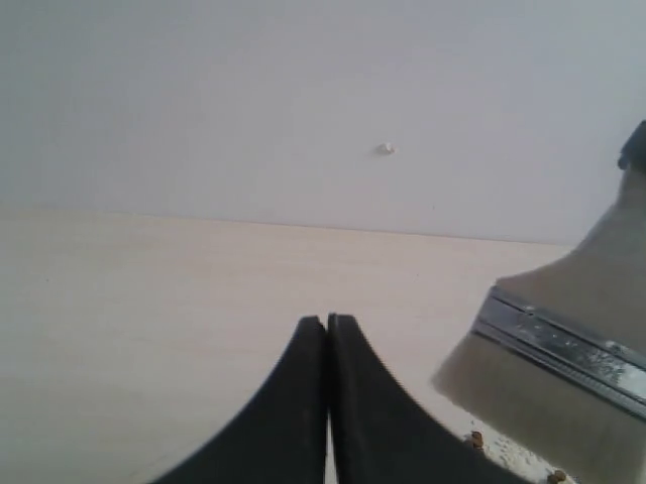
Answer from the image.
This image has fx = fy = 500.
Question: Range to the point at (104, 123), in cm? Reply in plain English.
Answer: The z-distance from the camera to the point at (104, 123) is 63.0 centimeters.

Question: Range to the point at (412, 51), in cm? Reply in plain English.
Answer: The z-distance from the camera to the point at (412, 51) is 60.5 centimeters.

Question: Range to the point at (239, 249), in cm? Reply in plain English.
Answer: The z-distance from the camera to the point at (239, 249) is 61.1 centimeters.

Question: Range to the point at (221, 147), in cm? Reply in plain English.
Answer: The z-distance from the camera to the point at (221, 147) is 64.8 centimeters.

